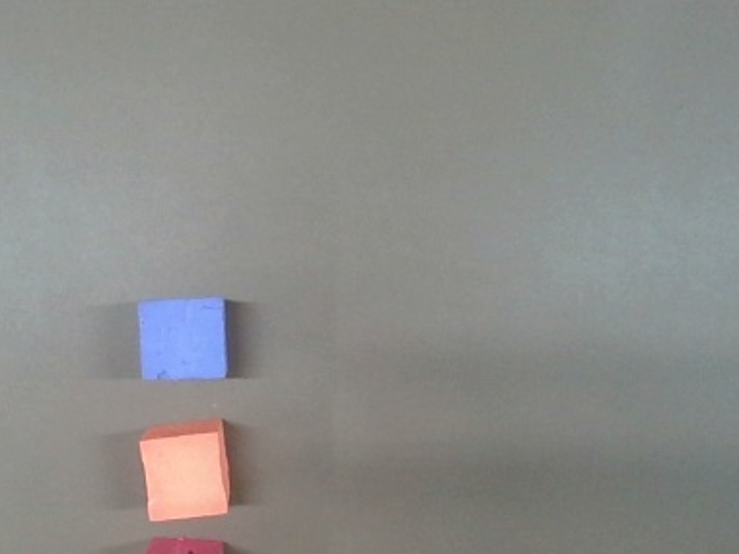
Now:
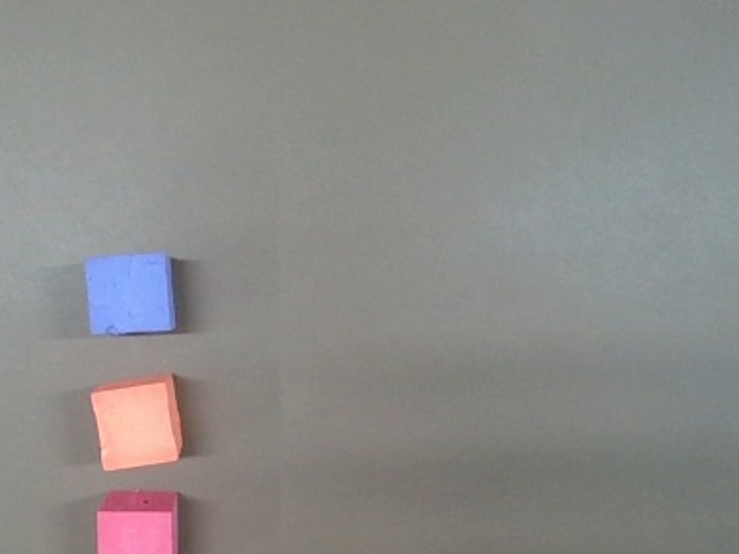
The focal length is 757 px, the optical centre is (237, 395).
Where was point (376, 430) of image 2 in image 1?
[433, 484]
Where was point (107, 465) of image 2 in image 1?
[154, 516]
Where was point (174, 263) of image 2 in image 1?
[229, 307]
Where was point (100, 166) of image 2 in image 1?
[155, 202]
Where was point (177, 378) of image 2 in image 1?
[228, 424]
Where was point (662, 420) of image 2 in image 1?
[737, 484]
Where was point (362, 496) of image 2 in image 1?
[416, 552]
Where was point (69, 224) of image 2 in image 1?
[120, 261]
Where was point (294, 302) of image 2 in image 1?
[353, 348]
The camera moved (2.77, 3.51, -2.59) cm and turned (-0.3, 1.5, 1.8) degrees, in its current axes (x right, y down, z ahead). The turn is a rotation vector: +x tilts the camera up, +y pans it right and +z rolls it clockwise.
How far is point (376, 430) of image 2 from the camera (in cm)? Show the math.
Same point in image 1: (433, 484)
Lens distortion: small
Without the rotation = (433, 484) rotated by (0.3, -1.5, -1.8) degrees = (414, 474)
Parallax in y = 474 - 430 = 44 px
Pixels from centre = 474 - 395 = 79 px
Depth = (focal length * move down - pixels from centre * move ahead) / parallax = (757 * 3.51 - 79 * (-2.59)) / 44 = (2657.07 - (-204.61)) / 44 = 2861.68 / 44 = 65.0 cm
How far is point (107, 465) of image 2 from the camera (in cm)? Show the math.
Same point in image 1: (154, 516)
Lens distortion: small
Without the rotation = (154, 516) rotated by (0.3, -1.5, -1.8) degrees = (138, 515)
Parallax in y = 515 - 465 = 50 px
Pixels from centre = 515 - 395 = 120 px
Depth = (focal length * move down - pixels from centre * move ahead) / parallax = (757 * 3.51 - 120 * (-2.59)) / 50 = (2657.07 - (-310.8)) / 50 = 2967.87 / 50 = 59.4 cm
